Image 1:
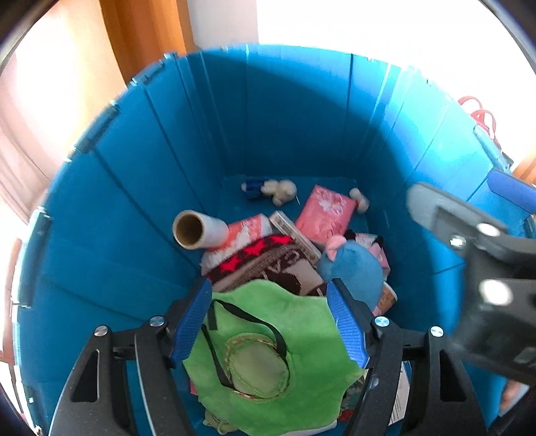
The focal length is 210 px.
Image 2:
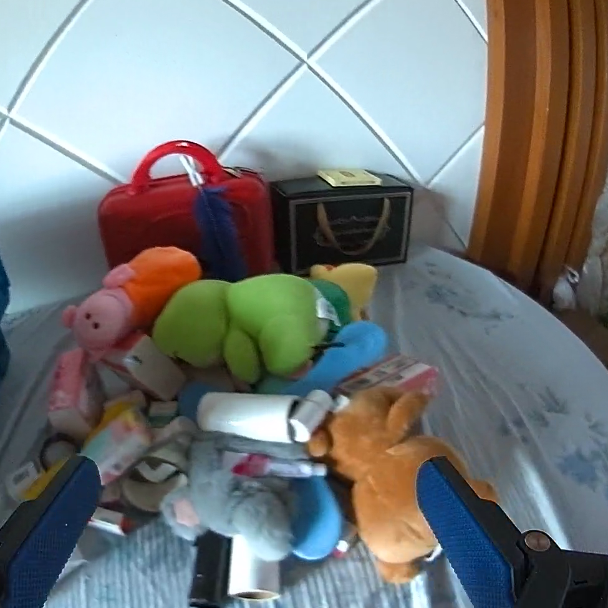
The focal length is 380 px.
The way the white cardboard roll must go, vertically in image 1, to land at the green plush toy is down.
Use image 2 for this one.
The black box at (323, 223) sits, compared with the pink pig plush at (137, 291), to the right in the photo.
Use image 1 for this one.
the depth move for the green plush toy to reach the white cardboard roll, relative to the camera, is farther
